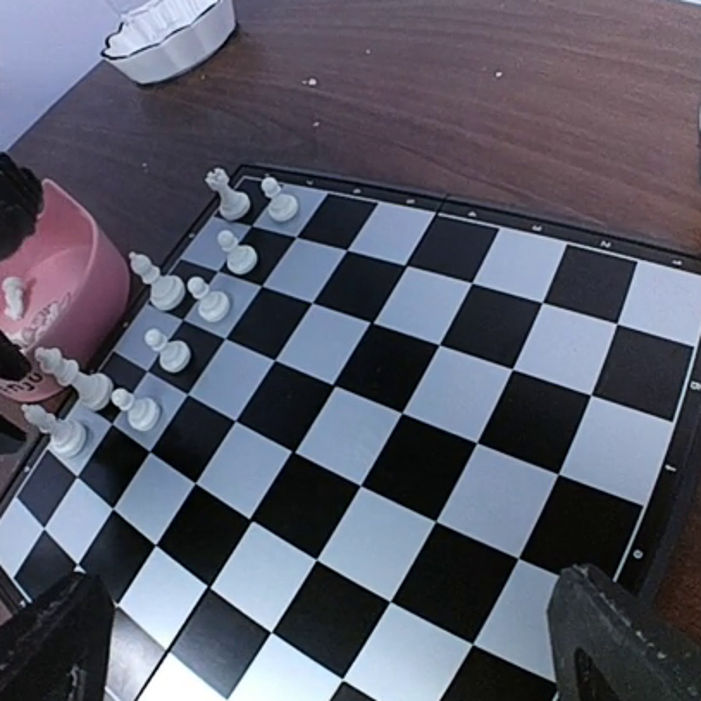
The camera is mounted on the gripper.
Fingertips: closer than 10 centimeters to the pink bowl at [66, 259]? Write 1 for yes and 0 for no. 0
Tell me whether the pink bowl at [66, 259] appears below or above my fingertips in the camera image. above
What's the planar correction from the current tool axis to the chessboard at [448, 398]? 4.5 centimeters right, 3.3 centimeters down
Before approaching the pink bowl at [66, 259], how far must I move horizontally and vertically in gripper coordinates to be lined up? 17.9 centimeters left, 4.0 centimeters down
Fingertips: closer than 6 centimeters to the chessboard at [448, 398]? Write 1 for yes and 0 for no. 0
